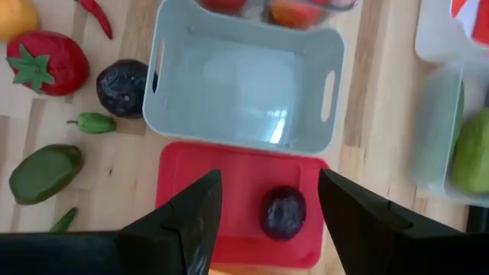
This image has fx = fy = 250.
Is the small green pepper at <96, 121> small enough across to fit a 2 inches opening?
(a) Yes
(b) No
(a)
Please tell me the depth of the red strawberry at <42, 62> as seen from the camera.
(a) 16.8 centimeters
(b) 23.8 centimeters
(b)
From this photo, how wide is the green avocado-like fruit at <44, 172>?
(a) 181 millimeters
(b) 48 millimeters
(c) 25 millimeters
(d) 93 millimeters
(b)
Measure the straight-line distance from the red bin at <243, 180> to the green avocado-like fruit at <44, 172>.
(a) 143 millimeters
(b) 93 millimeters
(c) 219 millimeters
(c)
